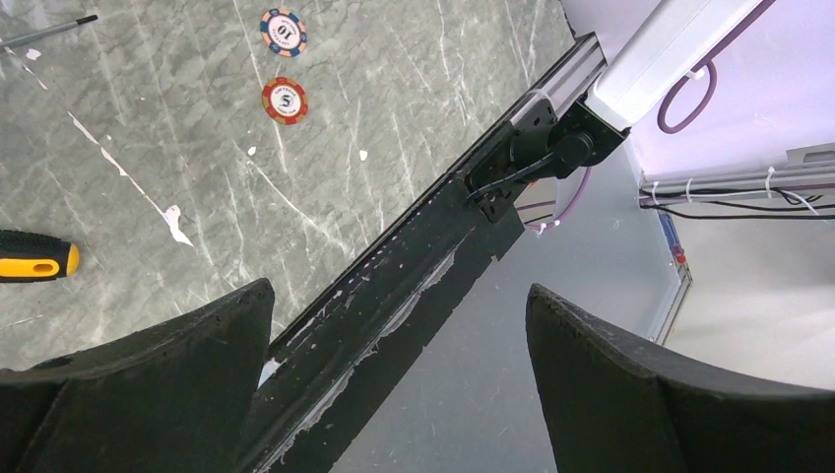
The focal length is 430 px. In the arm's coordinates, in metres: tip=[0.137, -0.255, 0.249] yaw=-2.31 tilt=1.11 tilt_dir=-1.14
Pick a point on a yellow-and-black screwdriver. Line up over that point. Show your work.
Yellow-and-black screwdriver: at (38, 258)
Spot straight below the gripper: (221, 277)
Gap right in the picture ≈ -0.109 m
Gap up in the picture ≈ 0.011 m
Picture right, in the arm's axes = (cos(yaw), sin(yaw)) = (cos(-2.31), sin(-2.31)) = (-0.674, -0.739)
Picture up, in the arm's axes = (-sin(yaw), cos(yaw)) = (0.739, -0.674)
Move = gap right * picture right + gap up * picture up = -0.109 * (-0.674, -0.739) + 0.011 * (0.739, -0.674) = (0.082, 0.073) m
Target = tip + move = (0.137, -0.255) + (0.082, 0.073) = (0.219, -0.182) m
Distance to move = sqrt(0.082^2 + 0.073^2) = 0.110 m
Lined up before the move (within 0.02 m)? 0.110 >= 0.02, so no
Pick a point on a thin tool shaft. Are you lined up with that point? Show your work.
Thin tool shaft: at (53, 30)
Spot straight below the gripper: (221, 277)
Gap right in the picture ≈ -0.112 m
Gap up in the picture ≈ 0.159 m
Picture right, in the arm's axes = (cos(yaw), sin(yaw)) = (cos(-2.31), sin(-2.31)) = (-0.674, -0.739)
Picture up, in the arm's axes = (-sin(yaw), cos(yaw)) = (0.739, -0.674)
Move = gap right * picture right + gap up * picture up = -0.112 * (-0.674, -0.739) + 0.159 * (0.739, -0.674) = (0.193, -0.024) m
Target = tip + move = (0.137, -0.255) + (0.193, -0.024) = (0.330, -0.279) m
Distance to move = sqrt(0.193^2 + (-0.024)^2) = 0.194 m
Lined up (within 0.02 m)? 0.194 >= 0.02, so no
